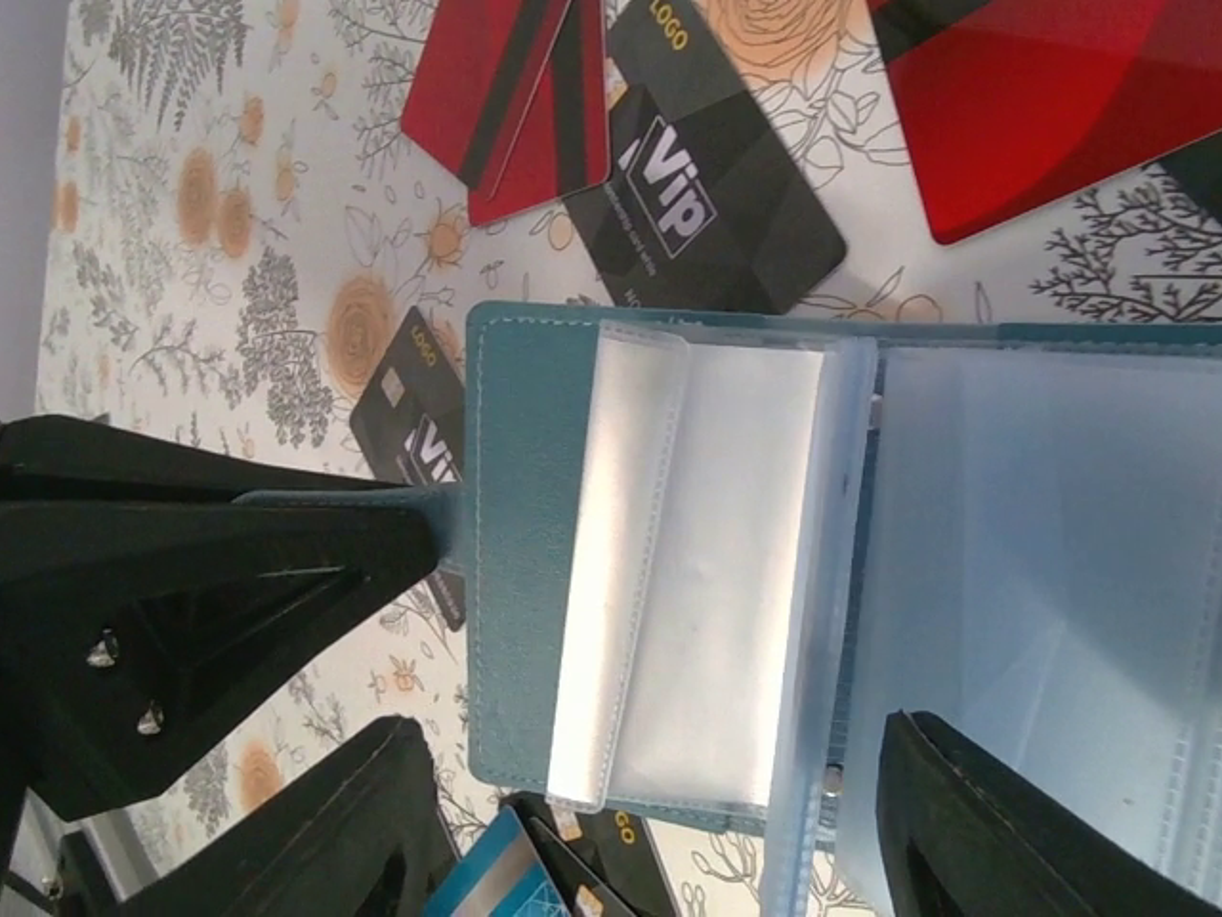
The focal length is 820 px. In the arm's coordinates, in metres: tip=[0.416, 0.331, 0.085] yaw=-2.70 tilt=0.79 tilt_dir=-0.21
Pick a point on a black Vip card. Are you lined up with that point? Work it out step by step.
Black Vip card: pixel (709, 234)
Spot straight below the gripper: (847, 680)
Offset right in the picture ~ -0.044 m
Offset up in the picture ~ 0.085 m
Picture right, in the arm's axes = (cos(yaw), sin(yaw)) = (cos(-2.70), sin(-2.70)) = (-0.904, -0.427)
Picture up, in the arm's axes = (-sin(yaw), cos(yaw)) = (0.427, -0.904)
Move = offset right * picture right + offset up * picture up = -0.044 * (-0.904, -0.427) + 0.085 * (0.427, -0.904) = (0.076, -0.058) m
Target = tip + move = (0.416, 0.331) + (0.076, -0.058) = (0.492, 0.273) m
Length of the move = sqrt(0.076**2 + (-0.058)**2) = 0.096 m
Lined up (within 0.02 m)? 0.096 >= 0.02, so no
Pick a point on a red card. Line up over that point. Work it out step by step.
Red card: pixel (1053, 90)
Spot straight below the gripper: (847, 680)
Offset right in the picture ~ 0.025 m
Offset up in the picture ~ 0.094 m
Picture right, in the arm's axes = (cos(yaw), sin(yaw)) = (cos(-2.70), sin(-2.70)) = (-0.904, -0.427)
Picture up, in the arm's axes = (-sin(yaw), cos(yaw)) = (0.427, -0.904)
Move = offset right * picture right + offset up * picture up = 0.025 * (-0.904, -0.427) + 0.094 * (0.427, -0.904) = (0.018, -0.096) m
Target = tip + move = (0.416, 0.331) + (0.018, -0.096) = (0.434, 0.235) m
Length of the move = sqrt(0.018**2 + (-0.096)**2) = 0.098 m
Lined up before the move (within 0.02 m)? 0.098 >= 0.02, so no
